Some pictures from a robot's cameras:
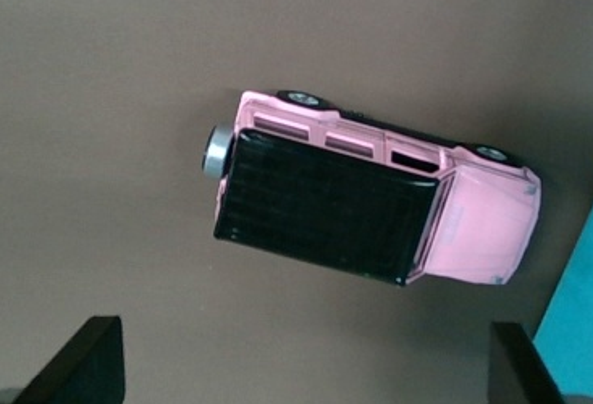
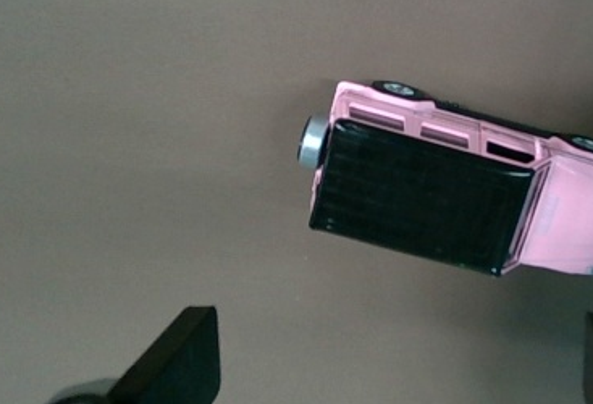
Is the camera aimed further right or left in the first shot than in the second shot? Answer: right
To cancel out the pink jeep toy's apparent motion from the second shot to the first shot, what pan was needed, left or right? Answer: left
